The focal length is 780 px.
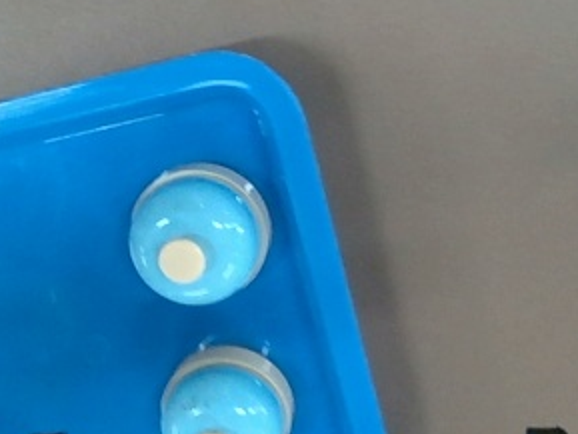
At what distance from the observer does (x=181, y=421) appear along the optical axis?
369 millimetres

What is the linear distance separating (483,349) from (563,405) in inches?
1.98

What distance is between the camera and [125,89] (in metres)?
0.326

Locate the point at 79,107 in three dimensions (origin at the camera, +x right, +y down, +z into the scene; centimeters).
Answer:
(-8.8, -4.7, 33.2)

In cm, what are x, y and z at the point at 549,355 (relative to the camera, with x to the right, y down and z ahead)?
(12.7, 6.7, 37.4)

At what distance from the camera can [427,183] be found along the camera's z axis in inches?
13.99

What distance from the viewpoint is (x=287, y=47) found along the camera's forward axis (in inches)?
13.57

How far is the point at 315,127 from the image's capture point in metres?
0.355

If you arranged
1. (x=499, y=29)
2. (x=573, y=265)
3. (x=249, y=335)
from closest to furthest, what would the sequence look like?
(x=499, y=29), (x=573, y=265), (x=249, y=335)

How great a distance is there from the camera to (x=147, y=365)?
404mm

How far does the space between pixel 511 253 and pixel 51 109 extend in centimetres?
21.6

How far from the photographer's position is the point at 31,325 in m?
0.404

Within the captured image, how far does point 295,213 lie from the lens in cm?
33.7

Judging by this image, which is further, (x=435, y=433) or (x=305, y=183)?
(x=435, y=433)

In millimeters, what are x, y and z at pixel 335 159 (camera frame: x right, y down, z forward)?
(22, -27, 358)

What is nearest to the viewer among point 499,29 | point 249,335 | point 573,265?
point 499,29

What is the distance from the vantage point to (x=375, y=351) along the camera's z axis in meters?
0.386

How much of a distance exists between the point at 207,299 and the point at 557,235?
0.164 m

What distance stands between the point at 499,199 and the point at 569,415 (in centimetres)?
11.9

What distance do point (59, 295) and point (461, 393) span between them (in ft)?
0.675

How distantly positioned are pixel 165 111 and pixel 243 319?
0.357 feet

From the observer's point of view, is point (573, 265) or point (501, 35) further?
point (573, 265)

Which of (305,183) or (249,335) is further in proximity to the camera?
(249,335)
